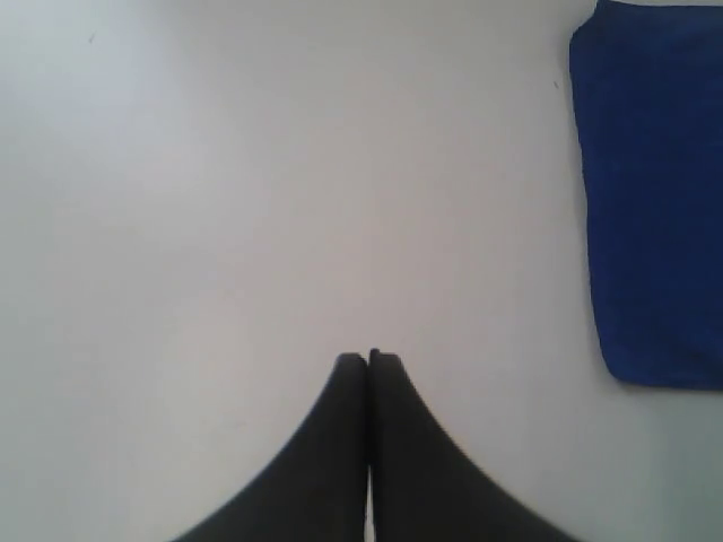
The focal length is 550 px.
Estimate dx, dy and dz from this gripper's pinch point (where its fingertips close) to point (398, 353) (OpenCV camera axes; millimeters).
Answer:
(22, 34, 220)

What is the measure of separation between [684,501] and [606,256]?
0.14 m

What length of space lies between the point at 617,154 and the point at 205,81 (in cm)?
30.7

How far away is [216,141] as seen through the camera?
409 millimetres

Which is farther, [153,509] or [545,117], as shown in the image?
[545,117]

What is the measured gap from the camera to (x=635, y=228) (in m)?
0.37

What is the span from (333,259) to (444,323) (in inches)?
3.27

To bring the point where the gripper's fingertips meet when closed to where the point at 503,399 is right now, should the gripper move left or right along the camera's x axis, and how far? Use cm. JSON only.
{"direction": "right", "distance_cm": 8.2}

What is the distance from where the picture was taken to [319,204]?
38.4 centimetres

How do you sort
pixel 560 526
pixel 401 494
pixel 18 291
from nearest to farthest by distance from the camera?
1. pixel 401 494
2. pixel 560 526
3. pixel 18 291

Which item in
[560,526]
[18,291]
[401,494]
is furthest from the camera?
[18,291]

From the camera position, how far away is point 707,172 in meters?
0.37

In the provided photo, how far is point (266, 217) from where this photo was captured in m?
0.38

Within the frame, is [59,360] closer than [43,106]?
Yes

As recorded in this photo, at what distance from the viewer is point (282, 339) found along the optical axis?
0.35m

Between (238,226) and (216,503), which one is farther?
(238,226)

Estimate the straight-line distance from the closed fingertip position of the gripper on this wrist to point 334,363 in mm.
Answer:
224

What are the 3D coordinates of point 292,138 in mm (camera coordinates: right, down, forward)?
(-50, -79, 408)

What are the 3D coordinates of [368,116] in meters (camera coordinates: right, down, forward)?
(0.007, -0.096, 0.412)

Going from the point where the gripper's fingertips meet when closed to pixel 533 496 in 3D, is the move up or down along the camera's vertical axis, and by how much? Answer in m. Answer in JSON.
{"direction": "down", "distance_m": 0.105}

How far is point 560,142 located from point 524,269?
10.3cm

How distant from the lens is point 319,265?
366 mm

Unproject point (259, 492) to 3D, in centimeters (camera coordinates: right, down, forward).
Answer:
(-1.2, 3.0, 6.9)

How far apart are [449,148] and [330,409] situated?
0.33 metres

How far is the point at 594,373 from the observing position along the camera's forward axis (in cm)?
33.2

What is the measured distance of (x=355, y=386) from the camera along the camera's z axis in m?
0.10

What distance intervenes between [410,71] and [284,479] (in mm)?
394
